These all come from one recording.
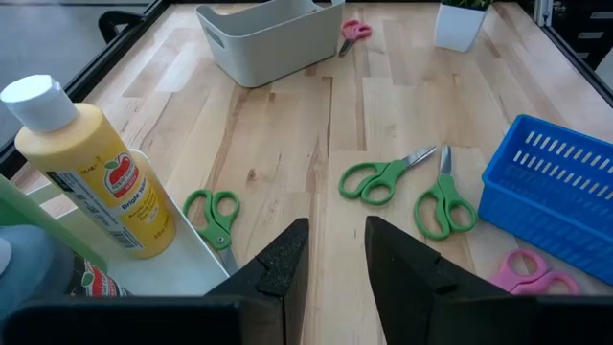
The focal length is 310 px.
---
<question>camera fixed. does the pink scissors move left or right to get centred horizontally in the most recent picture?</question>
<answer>left</answer>
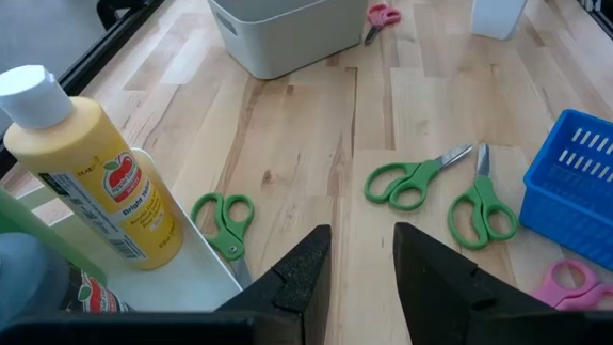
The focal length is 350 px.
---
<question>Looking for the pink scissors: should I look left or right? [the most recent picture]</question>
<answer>right</answer>
